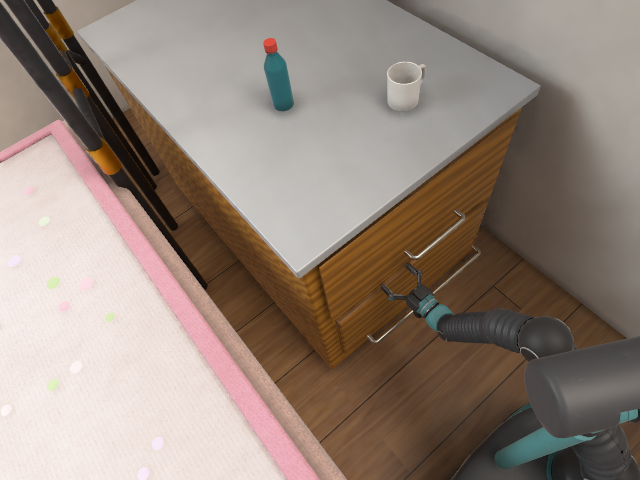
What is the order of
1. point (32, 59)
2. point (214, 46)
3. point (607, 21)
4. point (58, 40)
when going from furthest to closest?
point (58, 40)
point (214, 46)
point (607, 21)
point (32, 59)

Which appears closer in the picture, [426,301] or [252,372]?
[252,372]

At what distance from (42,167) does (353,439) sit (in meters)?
1.390

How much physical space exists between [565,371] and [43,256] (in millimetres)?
1261

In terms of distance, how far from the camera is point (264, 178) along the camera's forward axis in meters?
1.157

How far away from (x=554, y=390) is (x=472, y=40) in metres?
1.192

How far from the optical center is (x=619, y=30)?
42.87 inches

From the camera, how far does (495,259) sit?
6.418 feet

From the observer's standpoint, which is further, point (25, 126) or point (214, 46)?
point (25, 126)

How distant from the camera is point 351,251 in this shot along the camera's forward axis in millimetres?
1128

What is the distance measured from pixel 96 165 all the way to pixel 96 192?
165 millimetres

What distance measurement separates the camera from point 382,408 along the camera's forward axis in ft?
5.553

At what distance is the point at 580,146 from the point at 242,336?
140.8 centimetres

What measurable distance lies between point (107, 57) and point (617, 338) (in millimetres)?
2091

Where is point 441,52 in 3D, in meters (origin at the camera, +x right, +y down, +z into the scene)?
(0.356, -0.550, 1.333)

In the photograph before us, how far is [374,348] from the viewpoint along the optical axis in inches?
71.37

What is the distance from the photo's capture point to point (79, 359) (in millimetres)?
1072

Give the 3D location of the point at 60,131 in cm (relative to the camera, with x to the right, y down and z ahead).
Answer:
(-84.4, -35.3, 147.9)

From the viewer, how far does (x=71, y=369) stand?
1059 mm

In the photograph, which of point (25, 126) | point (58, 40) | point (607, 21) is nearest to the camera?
point (607, 21)

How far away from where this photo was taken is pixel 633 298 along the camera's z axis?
5.175ft

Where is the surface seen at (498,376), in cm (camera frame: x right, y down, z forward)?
(67.0, 51.3, 170.7)

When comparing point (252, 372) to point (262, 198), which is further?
point (262, 198)
